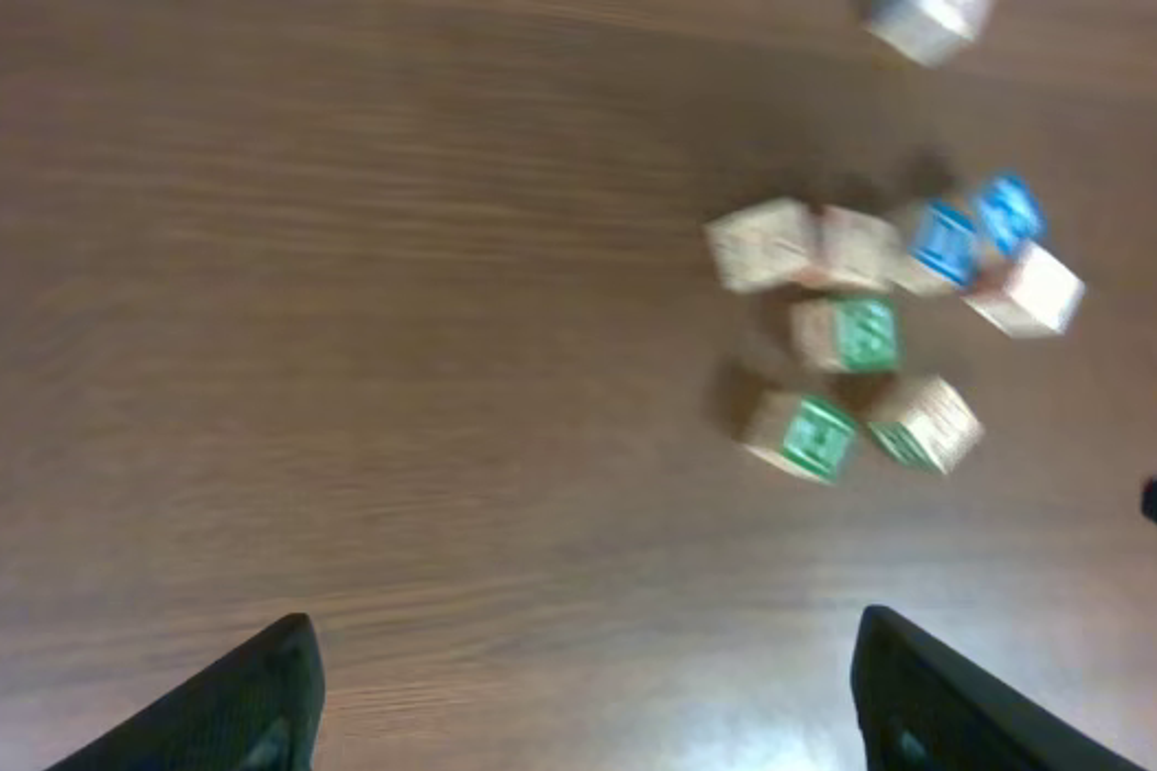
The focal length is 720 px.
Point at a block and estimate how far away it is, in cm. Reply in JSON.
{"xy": [925, 427], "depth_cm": 32.5}
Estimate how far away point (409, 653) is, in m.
0.293
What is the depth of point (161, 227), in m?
0.268
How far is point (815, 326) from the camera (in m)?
0.328
